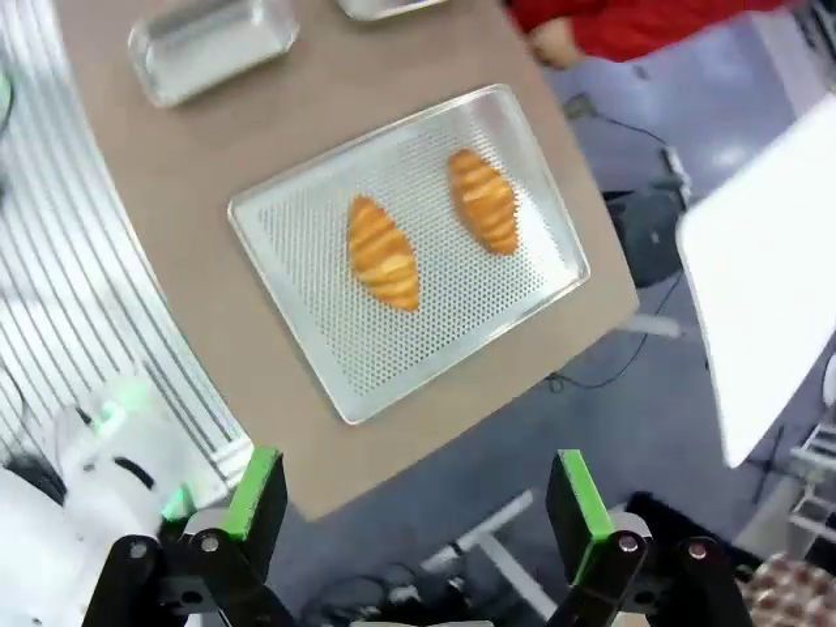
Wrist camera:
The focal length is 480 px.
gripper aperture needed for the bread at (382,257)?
approximately 7.0 cm

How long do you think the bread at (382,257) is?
approximately 12.9 cm

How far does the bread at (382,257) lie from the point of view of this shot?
approximately 52.4 cm

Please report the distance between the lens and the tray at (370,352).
approximately 57.9 cm

